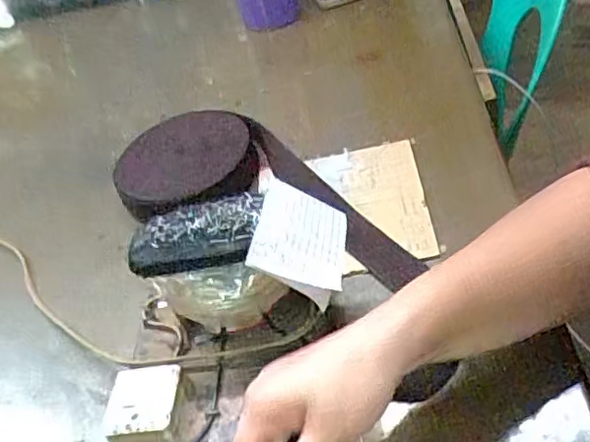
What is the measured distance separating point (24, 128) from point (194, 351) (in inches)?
34.45

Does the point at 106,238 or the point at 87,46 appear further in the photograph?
the point at 87,46

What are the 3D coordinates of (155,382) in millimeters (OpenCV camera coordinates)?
(-93, 108, 412)

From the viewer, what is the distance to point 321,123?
1164mm

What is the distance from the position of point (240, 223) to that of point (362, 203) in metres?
0.198

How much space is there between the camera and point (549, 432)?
0.363 m

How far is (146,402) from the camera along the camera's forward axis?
0.401 metres

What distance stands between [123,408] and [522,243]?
10.95 inches

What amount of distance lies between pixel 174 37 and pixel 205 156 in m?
0.577

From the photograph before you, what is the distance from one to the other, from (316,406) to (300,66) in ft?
2.558

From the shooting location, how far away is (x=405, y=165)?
0.572 meters

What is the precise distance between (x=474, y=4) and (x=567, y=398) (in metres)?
0.914

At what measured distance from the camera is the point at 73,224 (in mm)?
644

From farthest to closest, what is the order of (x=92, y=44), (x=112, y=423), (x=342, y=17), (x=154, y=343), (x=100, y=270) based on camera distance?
(x=92, y=44) → (x=342, y=17) → (x=100, y=270) → (x=154, y=343) → (x=112, y=423)

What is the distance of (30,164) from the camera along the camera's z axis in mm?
1208

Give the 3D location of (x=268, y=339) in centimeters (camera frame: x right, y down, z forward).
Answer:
(-1.8, 8.4, 43.2)

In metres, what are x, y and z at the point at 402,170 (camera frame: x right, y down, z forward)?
(0.105, -0.049, 0.569)

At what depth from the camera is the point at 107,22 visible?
1029 millimetres

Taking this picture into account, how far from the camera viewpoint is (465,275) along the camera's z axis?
1.161ft

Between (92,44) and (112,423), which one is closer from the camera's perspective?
(112,423)

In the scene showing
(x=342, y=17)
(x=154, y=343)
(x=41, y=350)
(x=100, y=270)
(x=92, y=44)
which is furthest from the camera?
(x=92, y=44)

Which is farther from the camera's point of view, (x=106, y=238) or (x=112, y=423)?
(x=106, y=238)

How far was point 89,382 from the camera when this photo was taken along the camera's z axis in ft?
1.551
